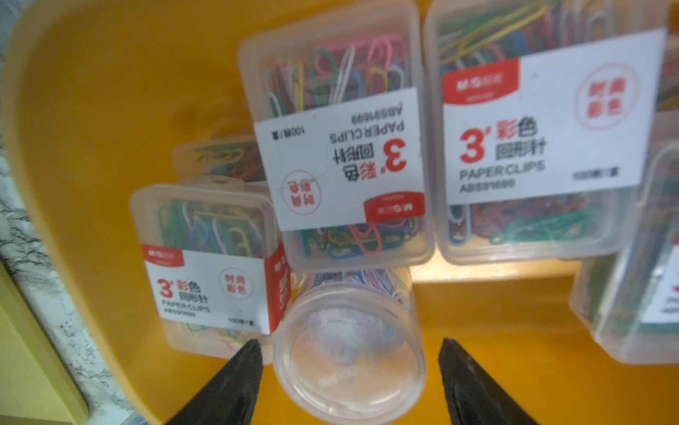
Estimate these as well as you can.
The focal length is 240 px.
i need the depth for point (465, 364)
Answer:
Approximately 2.7in.
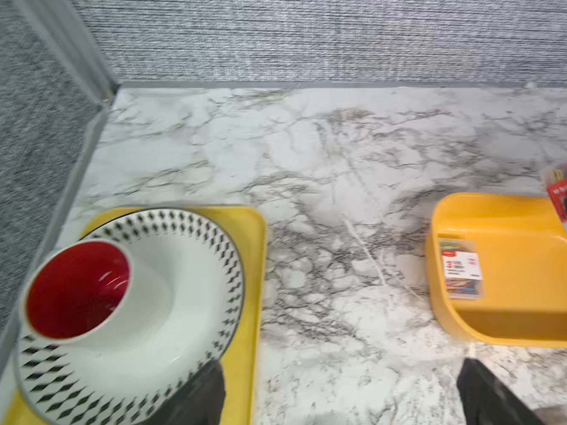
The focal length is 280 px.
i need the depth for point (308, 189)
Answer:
Approximately 15.7in.
